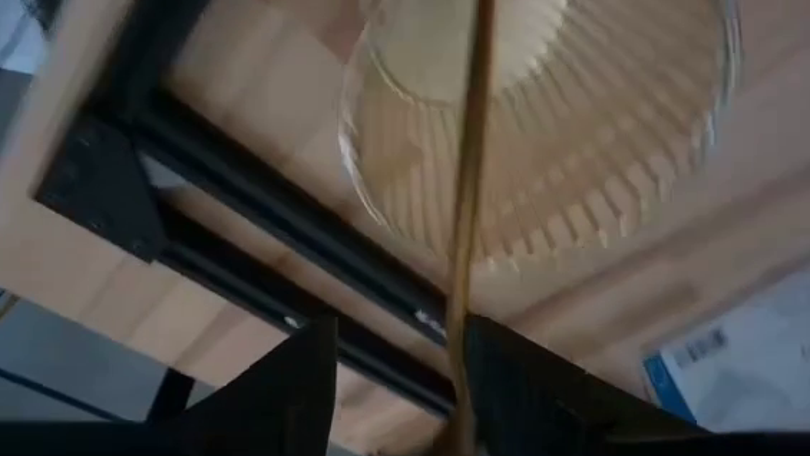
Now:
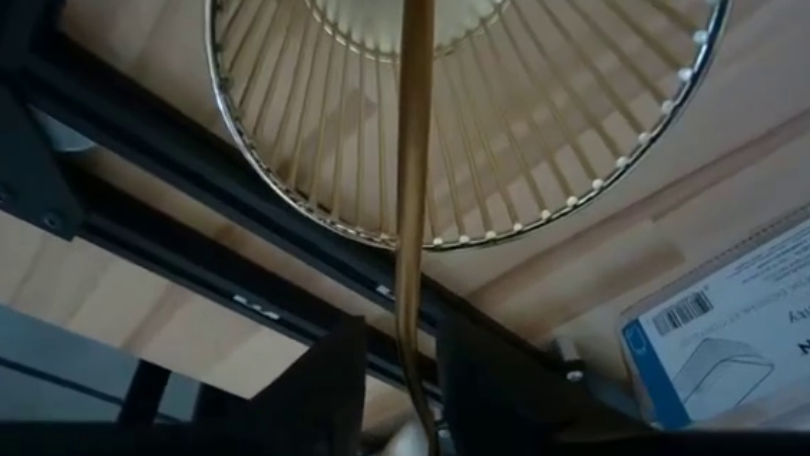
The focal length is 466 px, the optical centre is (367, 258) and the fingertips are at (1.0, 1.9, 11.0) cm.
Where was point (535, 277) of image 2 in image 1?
[561, 310]
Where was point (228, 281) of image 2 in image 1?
[280, 304]
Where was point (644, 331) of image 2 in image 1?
[665, 365]
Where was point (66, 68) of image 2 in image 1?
[171, 120]
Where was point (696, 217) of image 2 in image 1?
[711, 257]
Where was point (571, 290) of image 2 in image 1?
[595, 323]
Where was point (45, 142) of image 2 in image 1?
[144, 179]
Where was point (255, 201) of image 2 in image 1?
[314, 232]
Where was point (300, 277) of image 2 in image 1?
[344, 302]
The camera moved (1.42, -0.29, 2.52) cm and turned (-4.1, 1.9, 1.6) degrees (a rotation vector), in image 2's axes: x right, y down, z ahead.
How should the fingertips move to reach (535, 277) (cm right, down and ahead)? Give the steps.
In image 1: (561, 310)
Lens distortion: small
Corrected for the turn = (561, 310) rotated by (4.1, -1.9, -1.6) degrees = (543, 271)
Parallax in x = 543 - 535 = 8 px, too small to triangulate
Depth ≈ 26.2 cm
Right of the camera = (x - centre x) * depth / focal length = (535 - 367) * 26.2 / 466 = 9.4 cm
Down from the camera = (y - centre y) * depth / focal length = (277 - 258) * 26.2 / 466 = 1.1 cm
From the fingertips = (right, down, depth) - fingertips = (9.4, 1.1, 26.2) - (1.0, 1.9, 11.0) = (8.4, -0.8, 15.2) cm
Between the fingers? no
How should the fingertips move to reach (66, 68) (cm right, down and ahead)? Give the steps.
In image 1: (171, 120)
Lens distortion: small
Corrected for the turn = (171, 120) rotated by (4.1, -1.9, -1.6) degrees = (143, 87)
Parallax in x = 143 - 66 = 77 px
Pixels from centre = 143 - 367 = -224 px
Depth = (focal length * move right - pixels from centre * move ahead) / parallax = (466 * 1.42 - (-224) * 2.52) / 77 = (661.72 - (-564.48)) / 77 = 1226.2 / 77 = 15.9 cm
Right of the camera ≈ -10.4 cm
Down from the camera ≈ -6.6 cm
From the fingertips = (right, down, depth) - fingertips = (-10.4, -6.6, 15.9) - (1.0, 1.9, 11.0) = (-11.4, -8.5, 4.9) cm
Between the fingers? no
